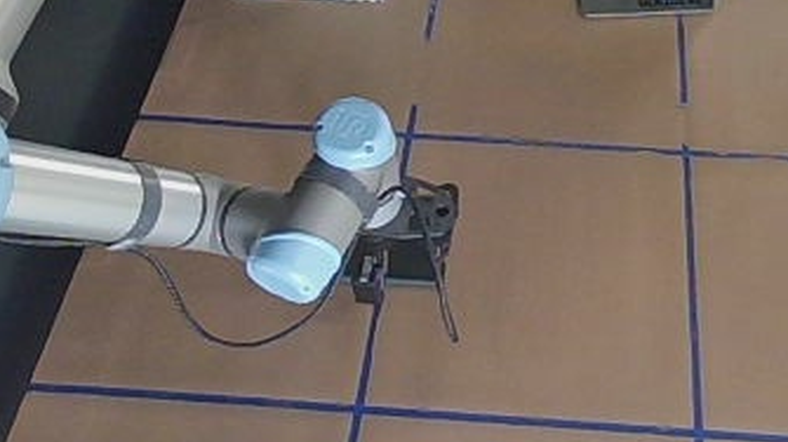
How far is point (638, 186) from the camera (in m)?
1.201
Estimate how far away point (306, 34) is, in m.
1.365
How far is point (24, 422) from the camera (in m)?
1.013
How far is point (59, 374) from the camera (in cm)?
104.8
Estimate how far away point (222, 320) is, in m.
1.090
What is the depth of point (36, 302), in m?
1.212
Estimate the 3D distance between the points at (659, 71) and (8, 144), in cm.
98.1
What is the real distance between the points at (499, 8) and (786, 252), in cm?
59.3
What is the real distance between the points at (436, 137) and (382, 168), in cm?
40.9
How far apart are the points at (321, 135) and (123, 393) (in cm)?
46.3
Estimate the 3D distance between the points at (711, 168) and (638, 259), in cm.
18.6
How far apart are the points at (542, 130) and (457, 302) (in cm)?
29.6
